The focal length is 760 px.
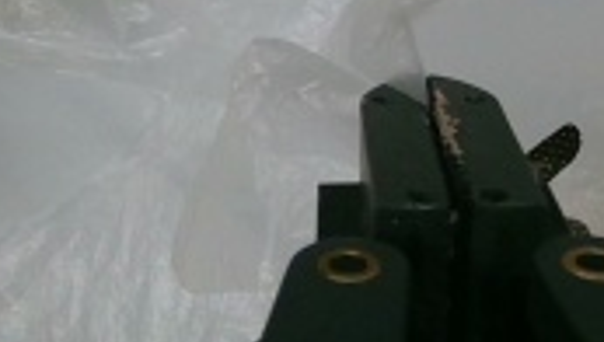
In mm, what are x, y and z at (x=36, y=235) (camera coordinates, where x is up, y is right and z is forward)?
(-18, -76, 228)

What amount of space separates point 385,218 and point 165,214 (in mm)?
149

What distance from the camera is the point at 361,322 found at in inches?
2.56

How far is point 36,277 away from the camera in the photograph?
22.1cm

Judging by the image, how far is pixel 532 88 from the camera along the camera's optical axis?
0.160 meters

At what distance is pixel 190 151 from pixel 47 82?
0.210ft

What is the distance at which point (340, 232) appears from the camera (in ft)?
0.291

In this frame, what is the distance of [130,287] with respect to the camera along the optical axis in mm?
212

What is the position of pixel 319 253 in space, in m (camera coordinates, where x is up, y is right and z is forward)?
(-0.008, 0.002, 0.075)

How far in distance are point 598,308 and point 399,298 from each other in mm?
17

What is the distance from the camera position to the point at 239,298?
202 millimetres

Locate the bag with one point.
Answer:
(378, 15)

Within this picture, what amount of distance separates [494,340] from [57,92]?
0.207 meters

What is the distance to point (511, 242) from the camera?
0.253 feet

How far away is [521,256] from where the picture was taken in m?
0.077
